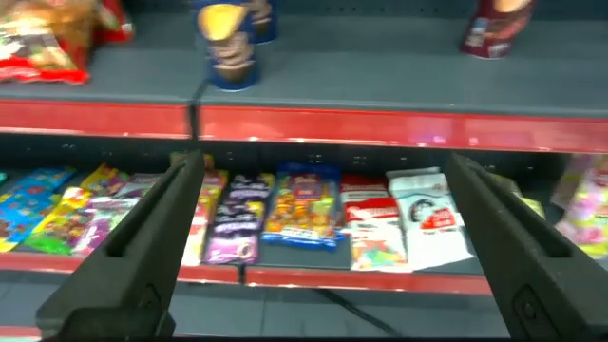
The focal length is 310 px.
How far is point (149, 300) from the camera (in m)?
0.079
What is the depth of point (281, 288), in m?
1.013
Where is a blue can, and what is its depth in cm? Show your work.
Position in the image: (224, 23)
Opposite edges: (204, 47), (253, 37)
Apparent size = √((253 − 204)² + (47 − 37)²) = 50 px
Real size ≈ 5.7 cm
Distance = focal length × real size ÷ apparent size = 310 × 5.7 ÷ 50 = 35.3 cm
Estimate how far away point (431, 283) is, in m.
0.660
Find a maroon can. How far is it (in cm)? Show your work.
Position in the image: (501, 18)
Opposite edges: (473, 17), (517, 32)
Apparent size = √((517 − 473)² + (32 − 17)²) = 46 px
Real size ≈ 6.1 cm
Distance = focal length × real size ÷ apparent size = 310 × 6.1 ÷ 46 = 41.1 cm
